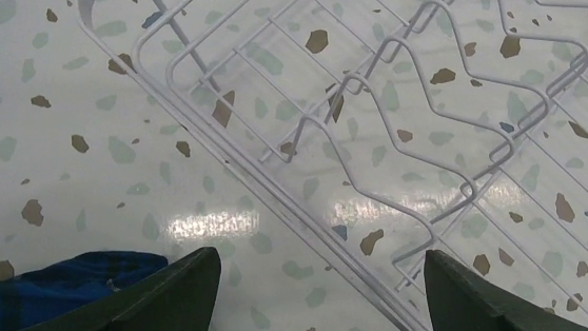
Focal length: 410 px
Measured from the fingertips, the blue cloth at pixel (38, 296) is 12.0 centimeters away.
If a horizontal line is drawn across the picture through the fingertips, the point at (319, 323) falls below it.
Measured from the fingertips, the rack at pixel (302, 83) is 16.4 centimeters away.
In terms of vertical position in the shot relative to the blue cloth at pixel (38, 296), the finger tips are further up.
